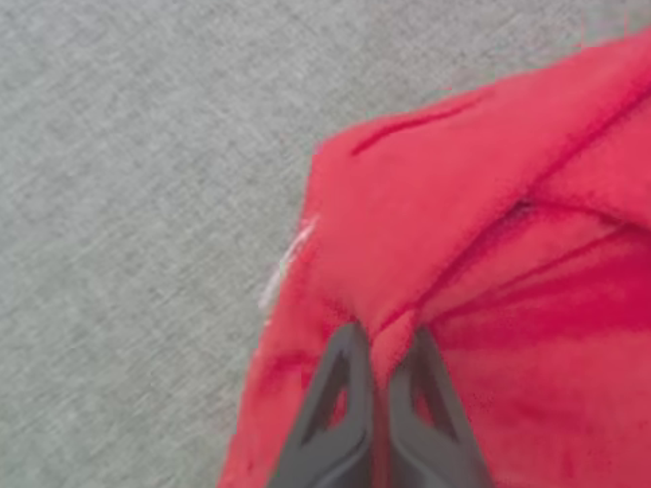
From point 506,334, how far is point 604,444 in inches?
1.03

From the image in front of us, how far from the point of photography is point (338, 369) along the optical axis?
91 millimetres

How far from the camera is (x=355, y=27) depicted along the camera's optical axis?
6.62 inches

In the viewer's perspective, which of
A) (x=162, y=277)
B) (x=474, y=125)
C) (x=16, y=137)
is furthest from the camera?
(x=16, y=137)

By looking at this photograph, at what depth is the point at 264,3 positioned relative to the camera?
0.18 metres

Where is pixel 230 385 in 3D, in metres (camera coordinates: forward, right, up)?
(0.138, -0.020, -0.029)

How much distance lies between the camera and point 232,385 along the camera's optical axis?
138 mm

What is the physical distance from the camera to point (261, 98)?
0.16 metres

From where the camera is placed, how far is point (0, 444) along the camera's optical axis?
14.0 centimetres

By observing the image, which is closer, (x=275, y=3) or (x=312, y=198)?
(x=312, y=198)

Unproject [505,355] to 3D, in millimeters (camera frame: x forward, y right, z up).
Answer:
(113, 32, -20)

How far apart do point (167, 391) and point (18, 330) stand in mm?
37

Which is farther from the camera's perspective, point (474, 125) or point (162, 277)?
point (162, 277)

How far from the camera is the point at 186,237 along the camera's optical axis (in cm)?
15.2

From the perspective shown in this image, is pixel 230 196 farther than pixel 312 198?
Yes

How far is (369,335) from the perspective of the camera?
98 mm

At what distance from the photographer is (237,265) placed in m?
0.15

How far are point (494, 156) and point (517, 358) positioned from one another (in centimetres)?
3.6

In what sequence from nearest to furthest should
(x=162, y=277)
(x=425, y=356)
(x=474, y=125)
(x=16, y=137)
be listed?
1. (x=425, y=356)
2. (x=474, y=125)
3. (x=162, y=277)
4. (x=16, y=137)

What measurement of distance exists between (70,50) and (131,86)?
2.2cm

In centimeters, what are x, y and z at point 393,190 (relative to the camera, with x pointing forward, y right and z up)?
(11.2, 1.1, 0.9)

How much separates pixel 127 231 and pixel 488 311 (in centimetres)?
8.6

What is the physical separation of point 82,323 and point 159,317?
0.02 m
